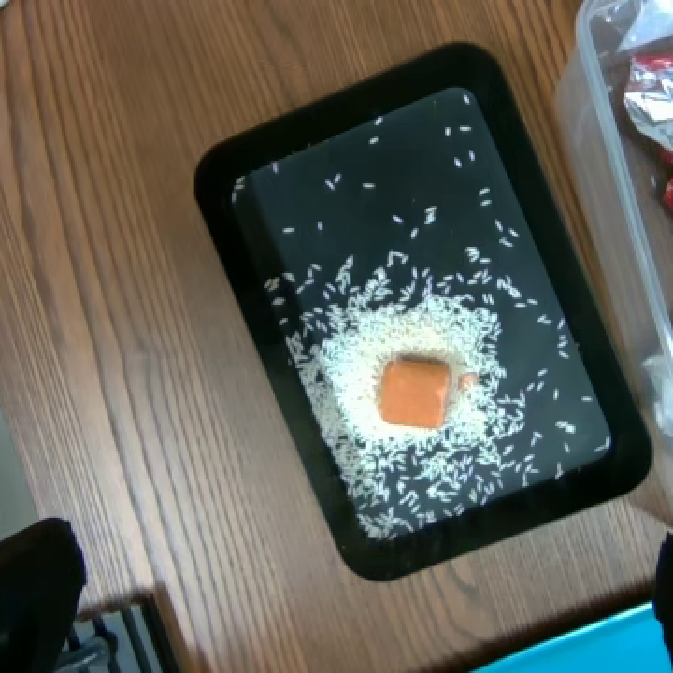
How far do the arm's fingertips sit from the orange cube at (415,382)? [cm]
Approx. 26.2cm.
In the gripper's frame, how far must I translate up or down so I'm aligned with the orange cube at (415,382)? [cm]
Down: 10.7cm.
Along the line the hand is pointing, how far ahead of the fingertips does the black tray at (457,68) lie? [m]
Approx. 0.331m.
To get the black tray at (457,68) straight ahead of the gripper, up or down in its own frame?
Up.
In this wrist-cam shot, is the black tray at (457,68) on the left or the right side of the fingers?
Right.
